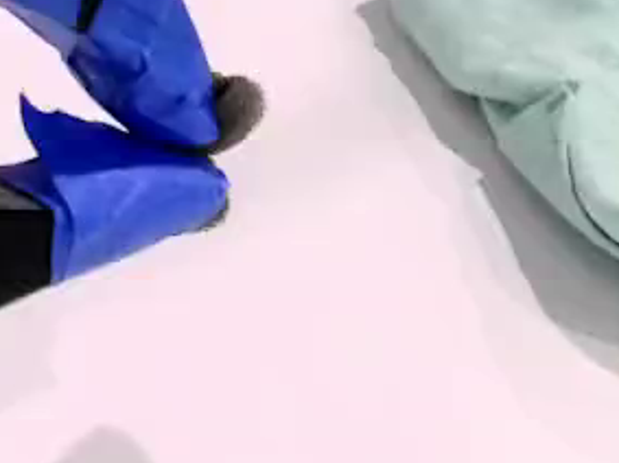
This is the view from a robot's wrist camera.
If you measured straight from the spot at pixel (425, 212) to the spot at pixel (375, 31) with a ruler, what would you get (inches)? 3.6 in
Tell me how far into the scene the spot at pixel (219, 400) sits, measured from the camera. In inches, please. 6.8 in
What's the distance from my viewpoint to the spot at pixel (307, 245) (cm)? 20.5 cm
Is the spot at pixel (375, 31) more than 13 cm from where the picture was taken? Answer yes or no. yes
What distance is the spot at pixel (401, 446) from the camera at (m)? 0.165 m
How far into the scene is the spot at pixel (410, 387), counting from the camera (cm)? 17.5 cm
